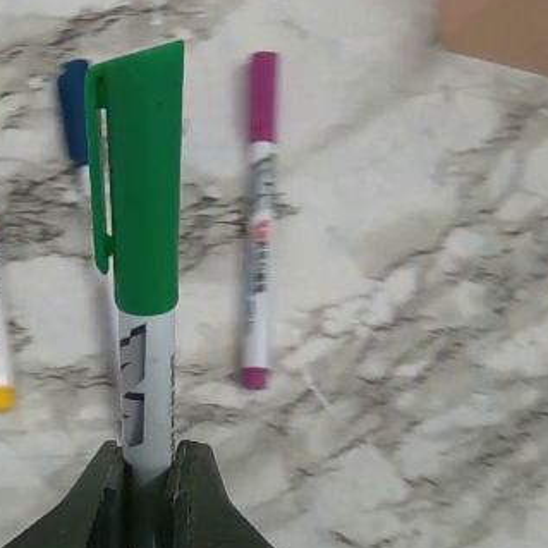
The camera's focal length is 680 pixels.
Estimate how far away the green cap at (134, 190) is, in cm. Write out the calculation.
Actual span ≈ 3.9 cm
Edge pixels: (134, 54), (134, 313)
Span in the image = 313 - 54 = 259 px
Distance from the camera = focal length × actual span / span in the image = 680 × 3.9 / 259 = 10.2 cm
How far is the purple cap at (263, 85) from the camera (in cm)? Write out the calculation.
Actual span ≈ 3.8 cm
Edge pixels: (263, 52), (263, 141)
Span in the image = 141 - 52 = 89 px
Distance from the camera = focal length × actual span / span in the image = 680 × 3.8 / 89 = 29.0 cm
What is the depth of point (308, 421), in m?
0.268
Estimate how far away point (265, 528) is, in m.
0.257
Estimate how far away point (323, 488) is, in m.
0.266
